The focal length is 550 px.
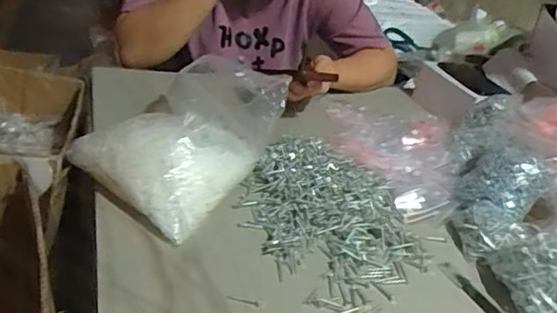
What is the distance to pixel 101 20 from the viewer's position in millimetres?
1020

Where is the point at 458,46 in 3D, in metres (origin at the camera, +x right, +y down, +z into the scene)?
(0.400, -0.245, 1.223)

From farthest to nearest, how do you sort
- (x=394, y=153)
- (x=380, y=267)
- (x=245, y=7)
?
(x=245, y=7)
(x=394, y=153)
(x=380, y=267)

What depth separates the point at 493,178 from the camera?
72.8 cm

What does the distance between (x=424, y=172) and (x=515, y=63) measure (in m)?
0.351

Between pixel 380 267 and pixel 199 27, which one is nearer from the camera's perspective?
pixel 380 267

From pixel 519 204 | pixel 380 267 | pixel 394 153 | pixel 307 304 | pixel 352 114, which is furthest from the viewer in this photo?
pixel 352 114

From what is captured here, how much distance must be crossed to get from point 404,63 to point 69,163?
83.1 centimetres

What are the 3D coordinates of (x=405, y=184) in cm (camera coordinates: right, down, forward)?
(17.6, 3.9, 76.7)

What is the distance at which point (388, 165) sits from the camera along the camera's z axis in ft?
2.610

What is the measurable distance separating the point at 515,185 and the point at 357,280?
274mm

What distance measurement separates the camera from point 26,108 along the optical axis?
80.4 centimetres

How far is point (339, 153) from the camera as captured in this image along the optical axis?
0.790 m

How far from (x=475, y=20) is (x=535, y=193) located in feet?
2.074

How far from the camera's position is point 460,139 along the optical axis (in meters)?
0.839

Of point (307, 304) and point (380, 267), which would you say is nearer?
point (307, 304)

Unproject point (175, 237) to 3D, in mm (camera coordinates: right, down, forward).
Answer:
(-110, 86, 587)

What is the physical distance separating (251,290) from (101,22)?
2.227 feet

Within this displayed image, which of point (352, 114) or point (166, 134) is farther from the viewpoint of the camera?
point (352, 114)

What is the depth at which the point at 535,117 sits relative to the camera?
836 millimetres

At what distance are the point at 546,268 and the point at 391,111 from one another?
450 mm

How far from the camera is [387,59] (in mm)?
1077

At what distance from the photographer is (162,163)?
601 mm
